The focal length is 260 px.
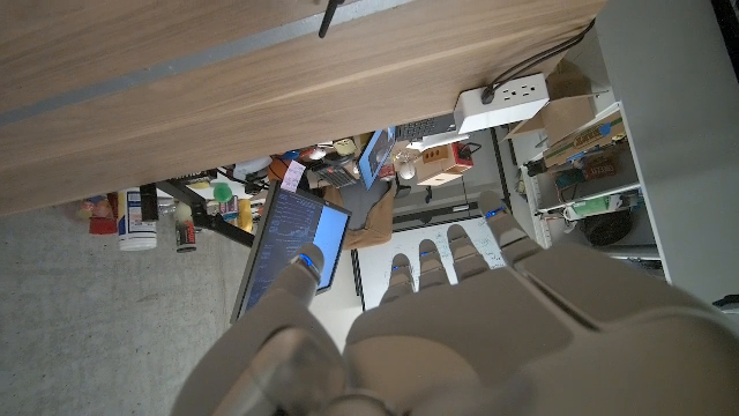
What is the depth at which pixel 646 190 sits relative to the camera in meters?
1.073

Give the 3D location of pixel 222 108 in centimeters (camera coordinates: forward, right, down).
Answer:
(38.8, -22.5, -15.7)

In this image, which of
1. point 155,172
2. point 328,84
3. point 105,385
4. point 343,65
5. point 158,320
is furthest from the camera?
point 158,320

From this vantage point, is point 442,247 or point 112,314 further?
point 442,247

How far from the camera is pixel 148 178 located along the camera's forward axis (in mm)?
580

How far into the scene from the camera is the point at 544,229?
76.74 inches

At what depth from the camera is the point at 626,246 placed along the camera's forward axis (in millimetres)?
1553

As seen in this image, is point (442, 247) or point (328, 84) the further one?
point (442, 247)

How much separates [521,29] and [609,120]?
131.7 cm

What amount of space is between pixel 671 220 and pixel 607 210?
1.072ft

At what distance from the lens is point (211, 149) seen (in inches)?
19.74

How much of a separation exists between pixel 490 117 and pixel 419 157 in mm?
700

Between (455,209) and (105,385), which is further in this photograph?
(455,209)

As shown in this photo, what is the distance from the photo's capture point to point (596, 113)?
48.10 inches

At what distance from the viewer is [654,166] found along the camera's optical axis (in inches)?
42.28

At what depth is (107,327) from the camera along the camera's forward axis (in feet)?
3.255

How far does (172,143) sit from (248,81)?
9.07 inches

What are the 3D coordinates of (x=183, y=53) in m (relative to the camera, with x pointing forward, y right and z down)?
(0.289, -0.212, -0.173)

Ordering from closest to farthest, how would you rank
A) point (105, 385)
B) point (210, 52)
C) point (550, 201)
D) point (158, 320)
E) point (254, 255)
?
1. point (210, 52)
2. point (254, 255)
3. point (105, 385)
4. point (158, 320)
5. point (550, 201)

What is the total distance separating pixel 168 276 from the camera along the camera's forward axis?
127.1 centimetres

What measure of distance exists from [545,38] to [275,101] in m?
0.401

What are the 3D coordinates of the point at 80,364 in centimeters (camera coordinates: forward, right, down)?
(89.6, -101.7, 46.2)

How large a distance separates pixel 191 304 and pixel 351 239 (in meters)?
1.072
